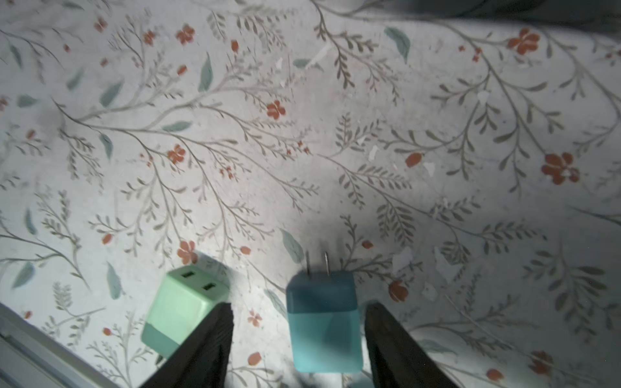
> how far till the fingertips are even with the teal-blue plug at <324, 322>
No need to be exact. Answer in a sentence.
The along-axis distance from the fingertips to the teal-blue plug at <324, 322> works out to 14 millimeters.
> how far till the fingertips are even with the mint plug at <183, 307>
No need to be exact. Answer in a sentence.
The along-axis distance from the fingertips to the mint plug at <183, 307> works out to 31 millimeters.
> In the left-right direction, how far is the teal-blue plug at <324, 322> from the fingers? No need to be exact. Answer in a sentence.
The sideways correction needed to align the end effector with the teal-blue plug at <324, 322> is 11 millimeters right.
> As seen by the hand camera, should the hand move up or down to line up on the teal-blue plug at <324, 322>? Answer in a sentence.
Judging by the wrist camera, the tool tip reaches alignment with the teal-blue plug at <324, 322> by moving down.
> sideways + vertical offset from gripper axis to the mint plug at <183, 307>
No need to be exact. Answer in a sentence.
Aligning the claw with the mint plug at <183, 307> in the gripper's frame takes 78 millimeters left and 37 millimeters down.
